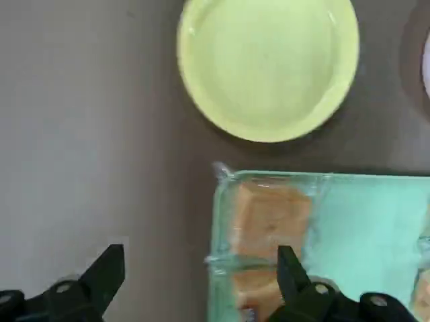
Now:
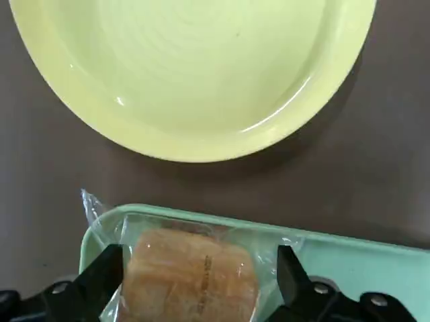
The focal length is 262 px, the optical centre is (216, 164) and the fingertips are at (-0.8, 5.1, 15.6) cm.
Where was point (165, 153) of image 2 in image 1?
[254, 138]
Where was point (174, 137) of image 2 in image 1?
[258, 129]
